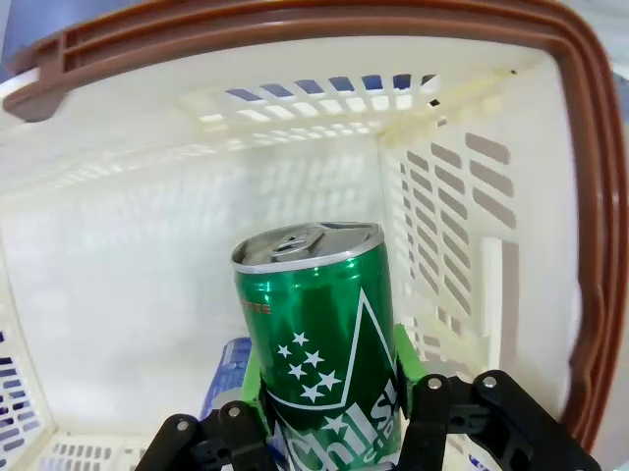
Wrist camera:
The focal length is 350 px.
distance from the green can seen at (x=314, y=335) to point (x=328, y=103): 9.6 centimeters.
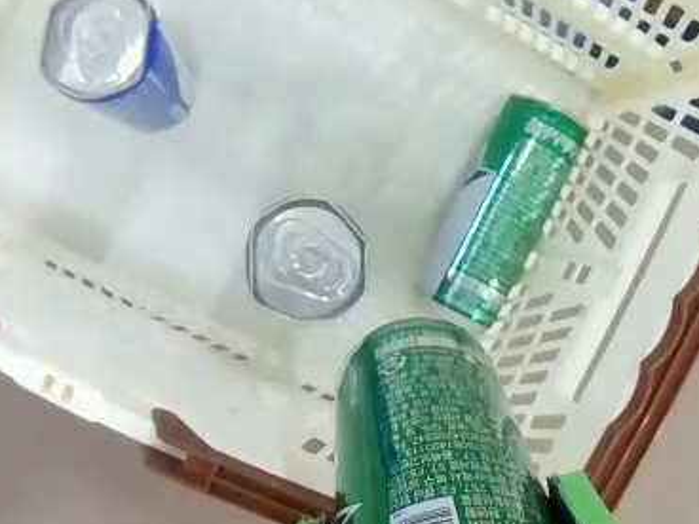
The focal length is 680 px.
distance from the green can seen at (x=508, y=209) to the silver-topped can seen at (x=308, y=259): 13.4 centimeters.
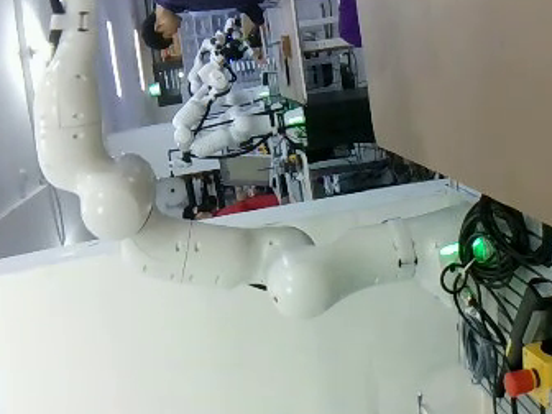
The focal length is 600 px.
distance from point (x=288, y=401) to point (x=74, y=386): 58.2 centimeters.
